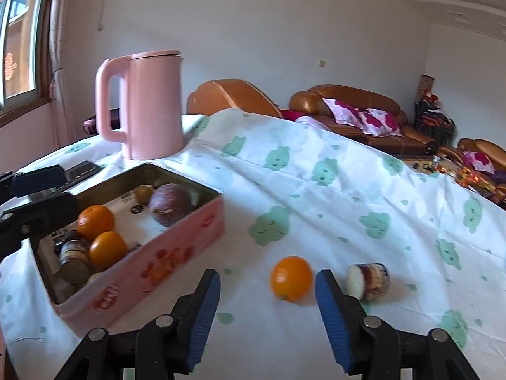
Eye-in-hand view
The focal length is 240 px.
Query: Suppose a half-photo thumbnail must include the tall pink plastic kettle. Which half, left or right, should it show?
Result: left
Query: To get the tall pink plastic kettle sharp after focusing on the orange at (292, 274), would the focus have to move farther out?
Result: yes
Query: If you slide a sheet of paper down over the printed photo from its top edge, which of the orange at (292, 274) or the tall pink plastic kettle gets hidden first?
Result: the tall pink plastic kettle
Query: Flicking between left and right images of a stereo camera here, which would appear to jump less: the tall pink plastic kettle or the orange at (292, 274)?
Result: the tall pink plastic kettle
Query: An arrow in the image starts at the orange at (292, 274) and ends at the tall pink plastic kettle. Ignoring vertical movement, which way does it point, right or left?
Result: left
